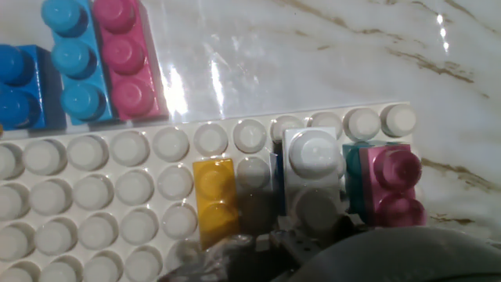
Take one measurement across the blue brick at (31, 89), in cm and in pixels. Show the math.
Real span ≈ 6.2 cm
Opposite edges: (30, 45), (33, 128)
Span in pixels = √((33 - 30)² + (128 - 45)²) = 83 px
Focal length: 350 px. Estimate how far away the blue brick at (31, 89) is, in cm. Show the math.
Depth = focal length × real span / span in pixels = 350 × 6.2 / 83 = 26.1 cm
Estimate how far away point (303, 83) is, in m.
0.323
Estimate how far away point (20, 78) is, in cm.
25.5
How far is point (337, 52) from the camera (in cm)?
32.5
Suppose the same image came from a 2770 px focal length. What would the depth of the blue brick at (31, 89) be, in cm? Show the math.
Depth = focal length × real span / span in pixels = 2770 × 6.2 / 83 = 206.9 cm
